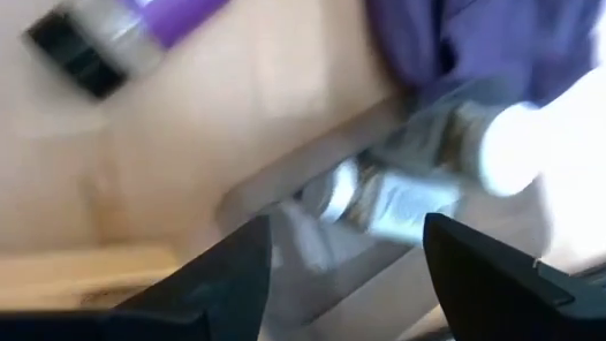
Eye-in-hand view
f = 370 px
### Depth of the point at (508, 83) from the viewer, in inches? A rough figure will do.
The camera is 11 in from the point at (508, 83).

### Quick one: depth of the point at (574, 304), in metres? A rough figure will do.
I'd say 0.06 m.

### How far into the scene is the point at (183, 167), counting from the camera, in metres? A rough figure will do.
Roughly 0.24 m from the viewpoint.

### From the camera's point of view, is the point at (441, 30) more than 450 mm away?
no

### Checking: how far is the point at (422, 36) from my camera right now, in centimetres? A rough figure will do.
Estimated at 26 cm.

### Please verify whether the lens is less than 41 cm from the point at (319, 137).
yes

